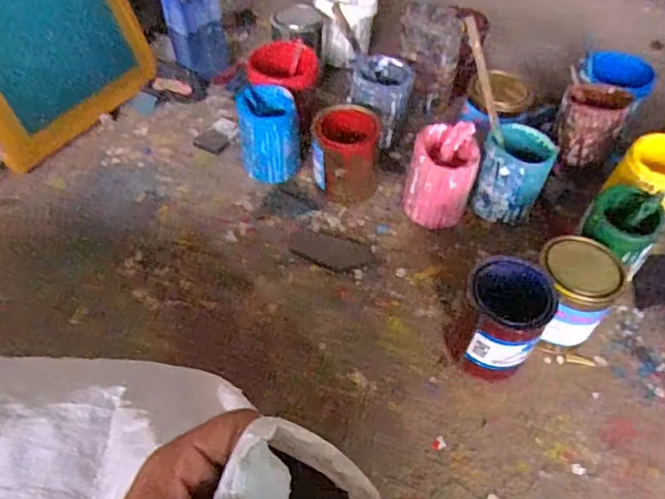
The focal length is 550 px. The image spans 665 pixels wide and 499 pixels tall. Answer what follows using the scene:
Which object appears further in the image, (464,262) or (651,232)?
(464,262)

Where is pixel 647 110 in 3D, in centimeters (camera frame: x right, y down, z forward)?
(67.4, -29.8, 118.6)

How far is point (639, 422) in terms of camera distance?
711 millimetres

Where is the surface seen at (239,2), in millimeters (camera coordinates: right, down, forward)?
(-219, -582, 1305)

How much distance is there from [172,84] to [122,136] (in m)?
0.147

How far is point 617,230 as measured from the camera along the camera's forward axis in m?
0.773

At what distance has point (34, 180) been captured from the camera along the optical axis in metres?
0.972

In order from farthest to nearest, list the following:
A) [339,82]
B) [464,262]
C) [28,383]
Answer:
[339,82] → [464,262] → [28,383]

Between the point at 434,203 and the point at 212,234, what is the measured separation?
0.358 m

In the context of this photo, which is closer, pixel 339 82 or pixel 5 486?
pixel 5 486

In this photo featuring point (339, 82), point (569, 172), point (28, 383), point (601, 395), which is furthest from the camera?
point (339, 82)

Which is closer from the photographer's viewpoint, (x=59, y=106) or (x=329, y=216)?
(x=329, y=216)

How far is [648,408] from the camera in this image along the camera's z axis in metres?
0.721

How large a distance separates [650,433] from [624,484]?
79 millimetres

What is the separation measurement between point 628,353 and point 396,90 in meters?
0.530

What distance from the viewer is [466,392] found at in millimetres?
734

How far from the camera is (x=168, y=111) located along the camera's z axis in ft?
3.513

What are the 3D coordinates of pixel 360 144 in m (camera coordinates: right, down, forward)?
(0.046, -0.172, 0.904)

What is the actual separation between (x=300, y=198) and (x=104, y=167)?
36.8cm

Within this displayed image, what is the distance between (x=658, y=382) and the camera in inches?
28.99

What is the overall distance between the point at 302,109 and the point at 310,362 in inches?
19.27

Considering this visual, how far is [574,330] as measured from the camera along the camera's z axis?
28.62 inches

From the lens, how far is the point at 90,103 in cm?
105.0
